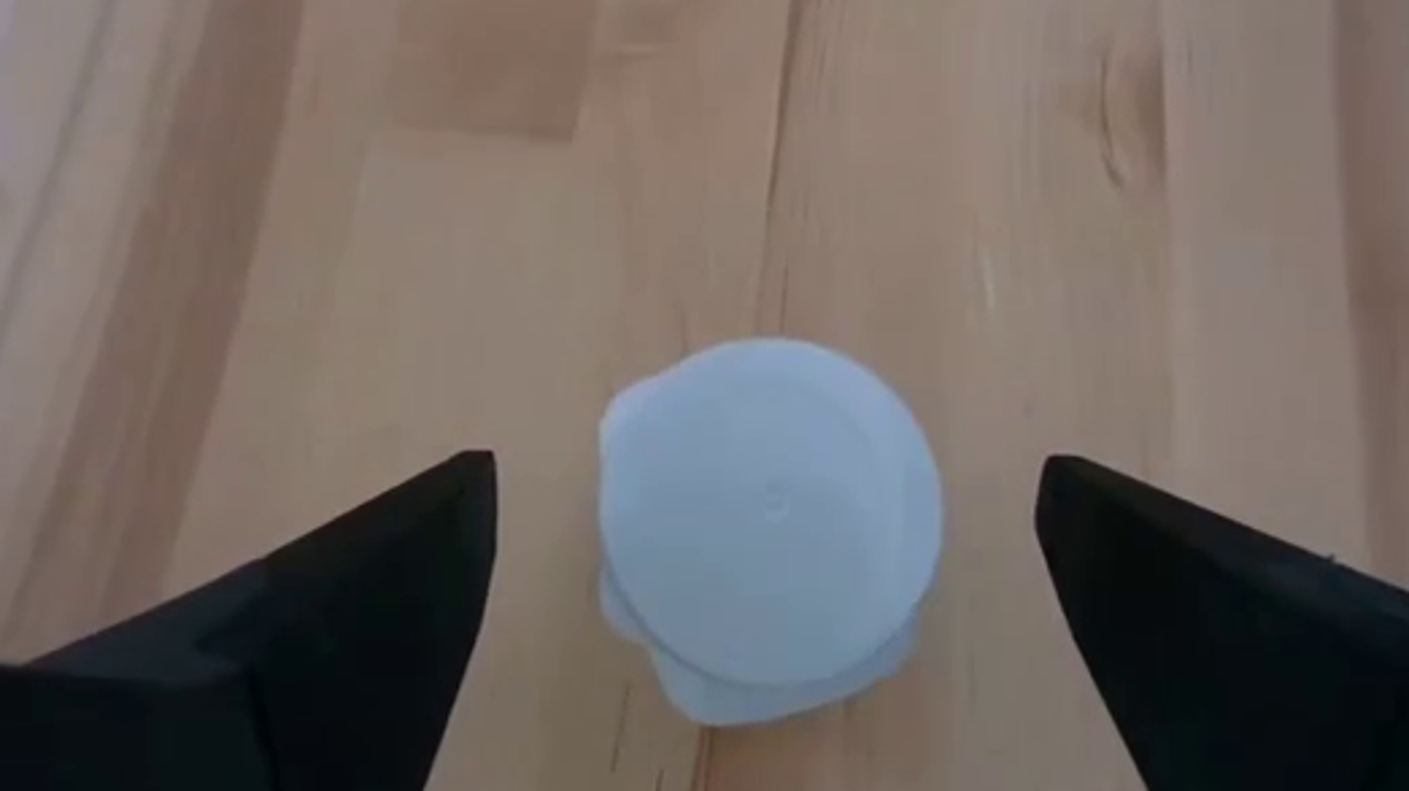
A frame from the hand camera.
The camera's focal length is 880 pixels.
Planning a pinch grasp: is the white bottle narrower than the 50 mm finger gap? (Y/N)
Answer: Y
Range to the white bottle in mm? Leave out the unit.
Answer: 97
